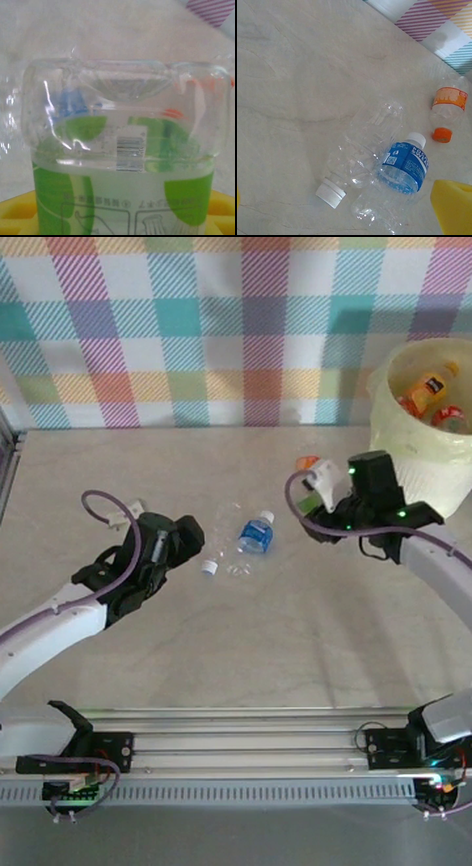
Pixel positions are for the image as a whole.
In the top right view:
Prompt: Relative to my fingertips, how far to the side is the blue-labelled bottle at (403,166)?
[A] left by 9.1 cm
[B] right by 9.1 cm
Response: B

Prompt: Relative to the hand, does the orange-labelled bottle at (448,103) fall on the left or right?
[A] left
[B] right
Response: B

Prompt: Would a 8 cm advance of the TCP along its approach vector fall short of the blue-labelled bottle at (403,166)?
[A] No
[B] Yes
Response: B

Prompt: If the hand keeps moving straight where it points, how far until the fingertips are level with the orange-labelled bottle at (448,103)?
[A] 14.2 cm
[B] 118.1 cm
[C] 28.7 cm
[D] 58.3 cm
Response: C

